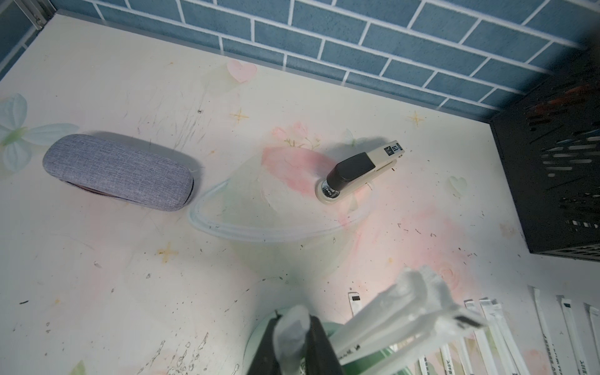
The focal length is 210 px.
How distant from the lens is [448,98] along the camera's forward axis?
0.426 metres

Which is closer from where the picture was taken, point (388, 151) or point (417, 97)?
point (388, 151)

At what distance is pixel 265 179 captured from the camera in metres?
0.304

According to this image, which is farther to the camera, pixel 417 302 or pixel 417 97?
pixel 417 97

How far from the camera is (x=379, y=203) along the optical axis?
32.3 centimetres

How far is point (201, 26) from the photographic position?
36.7cm

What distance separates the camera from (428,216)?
33.1 centimetres

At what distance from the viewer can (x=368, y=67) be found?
1.286 feet

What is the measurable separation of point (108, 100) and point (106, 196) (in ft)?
0.482

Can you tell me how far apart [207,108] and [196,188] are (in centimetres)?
12.9

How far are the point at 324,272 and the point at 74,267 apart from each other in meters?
0.286

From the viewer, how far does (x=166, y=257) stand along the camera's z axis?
249mm

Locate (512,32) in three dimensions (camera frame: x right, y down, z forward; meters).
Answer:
(0.330, -0.239, 0.318)

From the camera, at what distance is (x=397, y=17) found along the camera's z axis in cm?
32.1

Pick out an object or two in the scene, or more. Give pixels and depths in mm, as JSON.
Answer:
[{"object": "grey fabric case", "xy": [117, 172], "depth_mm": 240}]

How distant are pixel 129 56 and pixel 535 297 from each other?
2.354ft

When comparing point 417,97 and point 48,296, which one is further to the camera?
point 417,97

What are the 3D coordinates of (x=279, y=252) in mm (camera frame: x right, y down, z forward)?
(-18, 63, 273)
